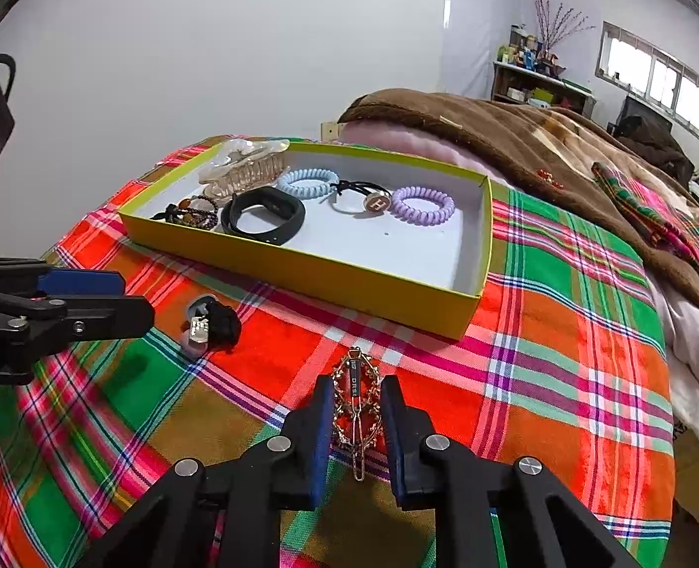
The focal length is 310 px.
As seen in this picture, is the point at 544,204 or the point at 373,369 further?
the point at 544,204

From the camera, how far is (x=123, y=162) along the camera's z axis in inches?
26.97

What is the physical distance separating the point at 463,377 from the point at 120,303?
159mm

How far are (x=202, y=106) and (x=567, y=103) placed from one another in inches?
85.98

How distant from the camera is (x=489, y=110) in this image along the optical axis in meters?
0.506

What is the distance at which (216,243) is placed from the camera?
0.167 meters

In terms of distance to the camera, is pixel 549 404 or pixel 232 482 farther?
pixel 549 404

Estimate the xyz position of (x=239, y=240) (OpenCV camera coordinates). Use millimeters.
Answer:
(-60, -24, 157)

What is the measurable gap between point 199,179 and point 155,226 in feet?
0.208

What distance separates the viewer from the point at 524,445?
104mm

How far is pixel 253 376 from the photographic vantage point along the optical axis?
13.4cm

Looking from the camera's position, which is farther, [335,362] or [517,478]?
[335,362]

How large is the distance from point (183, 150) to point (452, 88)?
1702mm

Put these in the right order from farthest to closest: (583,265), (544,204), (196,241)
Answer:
(544,204) > (583,265) > (196,241)

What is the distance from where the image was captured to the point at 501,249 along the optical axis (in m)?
0.205

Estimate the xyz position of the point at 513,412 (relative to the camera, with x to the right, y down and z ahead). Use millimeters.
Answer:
(76, 58, 117)

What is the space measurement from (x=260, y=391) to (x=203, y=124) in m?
0.993

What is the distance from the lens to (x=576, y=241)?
21.8 centimetres

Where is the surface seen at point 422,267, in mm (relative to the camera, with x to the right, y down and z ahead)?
(46, -10, 186)

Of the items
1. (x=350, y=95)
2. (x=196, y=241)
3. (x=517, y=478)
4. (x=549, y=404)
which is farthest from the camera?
(x=350, y=95)

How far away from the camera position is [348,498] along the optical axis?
0.096 metres

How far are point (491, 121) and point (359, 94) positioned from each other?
89.6 cm

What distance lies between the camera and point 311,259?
146mm
